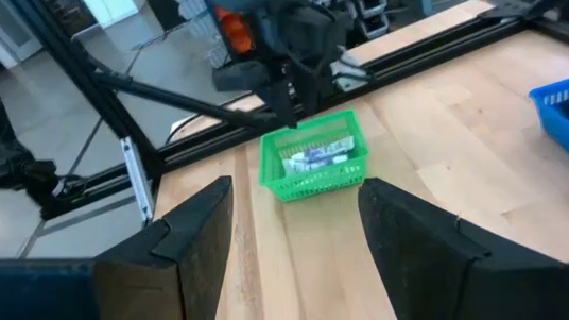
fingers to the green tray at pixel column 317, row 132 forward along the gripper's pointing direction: 0.413 metres
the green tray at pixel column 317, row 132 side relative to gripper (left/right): Right
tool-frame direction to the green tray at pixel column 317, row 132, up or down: Down
